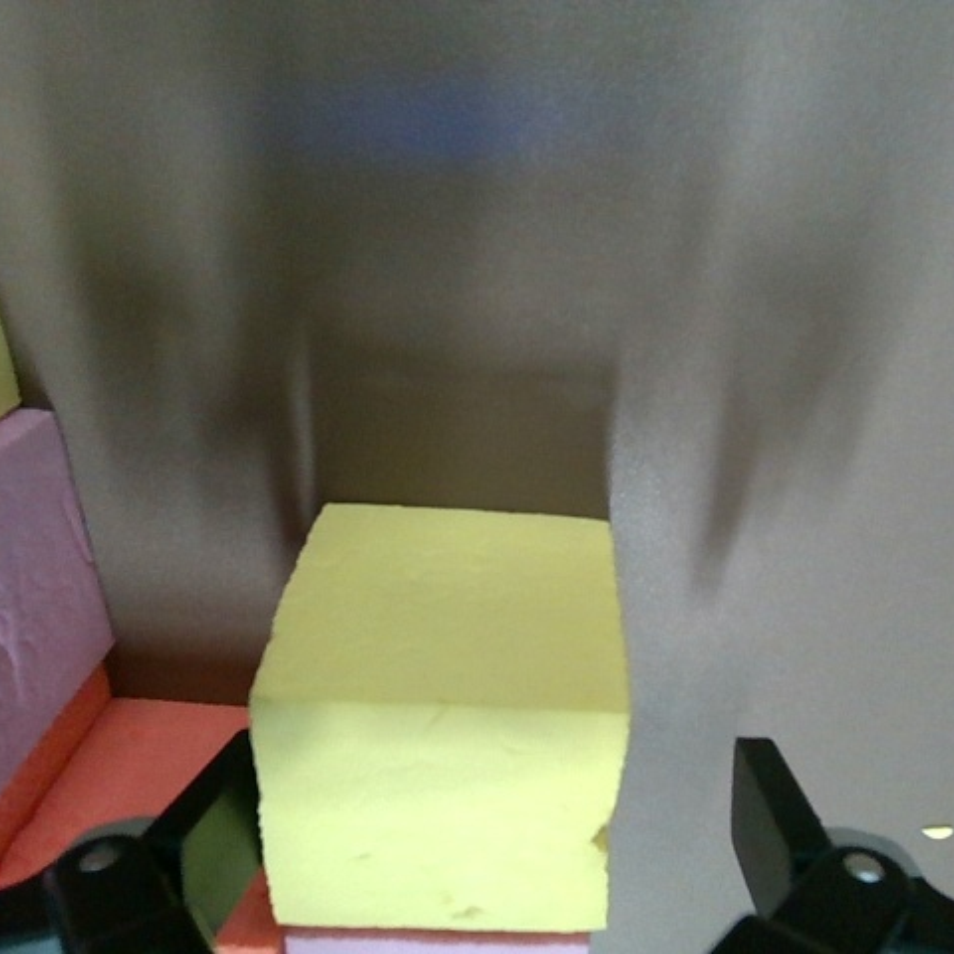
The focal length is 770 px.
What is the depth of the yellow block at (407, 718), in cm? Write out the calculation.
Actual size ≈ 5.7 cm
Edges: (251, 713), (626, 725)
Size in the image = √((626 - 251)² + (725 - 713)²) = 375 px
Depth = focal length · actual size / size in the image = 770 · 5.7 / 375 = 11.7 cm
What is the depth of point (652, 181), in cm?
13.7
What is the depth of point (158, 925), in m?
0.085
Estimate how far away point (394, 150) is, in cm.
13.4
